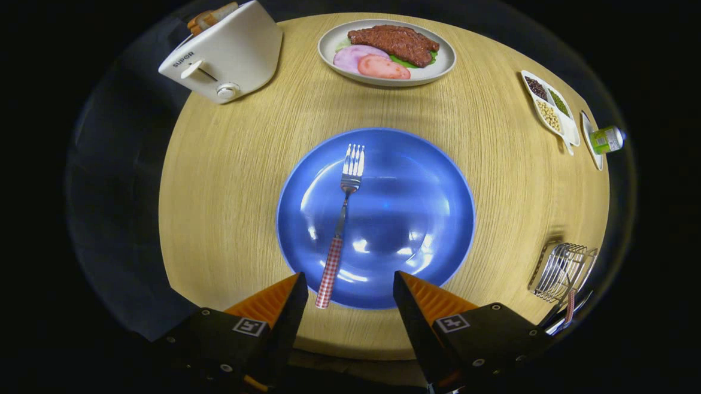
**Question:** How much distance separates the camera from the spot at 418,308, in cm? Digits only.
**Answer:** 8.8

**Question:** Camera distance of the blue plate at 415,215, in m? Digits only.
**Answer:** 0.199

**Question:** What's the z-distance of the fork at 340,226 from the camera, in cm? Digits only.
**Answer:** 20.1

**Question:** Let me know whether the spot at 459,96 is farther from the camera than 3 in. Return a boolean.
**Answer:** true

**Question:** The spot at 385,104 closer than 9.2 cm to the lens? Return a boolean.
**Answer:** false

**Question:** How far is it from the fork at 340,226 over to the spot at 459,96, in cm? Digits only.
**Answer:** 24.9

